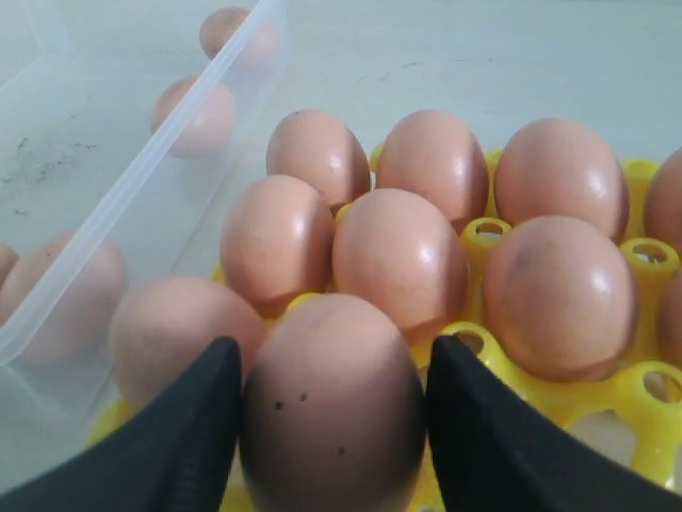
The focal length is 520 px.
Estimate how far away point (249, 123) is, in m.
0.339
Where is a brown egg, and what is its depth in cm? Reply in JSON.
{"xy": [335, 429], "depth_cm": 9.8}
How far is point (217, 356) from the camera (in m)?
0.105
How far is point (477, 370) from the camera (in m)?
0.098
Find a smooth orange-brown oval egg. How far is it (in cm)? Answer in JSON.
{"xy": [432, 159], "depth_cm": 18.4}
